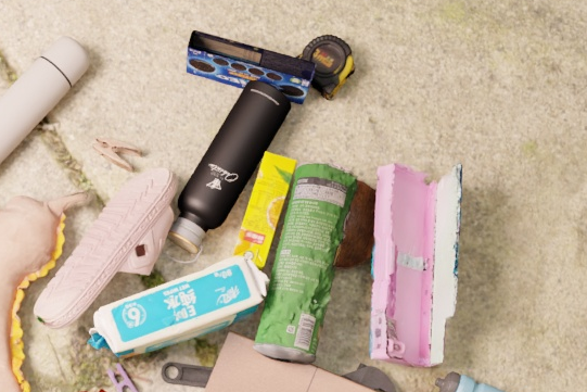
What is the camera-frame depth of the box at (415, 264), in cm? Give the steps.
Edges: (419, 171), (410, 365)
Real size across the line of sight ≈ 21.9 cm
Size in the image = √((419 − 410)² + (365 − 171)²) = 194 px
Focal length ≈ 1000 px
Distance = focal length × real size ÷ size in the image = 1000 × 21.9 ÷ 194 = 112.9 cm
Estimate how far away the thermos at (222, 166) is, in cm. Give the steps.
Edges: (275, 87), (178, 246)
Real size across the line of sight ≈ 21.8 cm
Size in the image = √((275 − 178)² + (246 − 87)²) = 186 px
Distance = focal length × real size ÷ size in the image = 1000 × 21.8 ÷ 186 = 117.2 cm
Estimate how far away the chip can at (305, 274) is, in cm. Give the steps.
Edges: (327, 165), (281, 360)
Real size across the line of sight ≈ 22.4 cm
Size in the image = √((327 − 281)² + (360 − 165)²) = 200 px
Distance = focal length × real size ÷ size in the image = 1000 × 22.4 ÷ 200 = 112.0 cm
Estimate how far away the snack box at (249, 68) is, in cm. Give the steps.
Edges: (187, 50), (311, 84)
Real size across the line of sight ≈ 15.2 cm
Size in the image = √((311 − 187)² + (84 − 50)²) = 129 px
Distance = focal length × real size ÷ size in the image = 1000 × 15.2 ÷ 129 = 117.8 cm
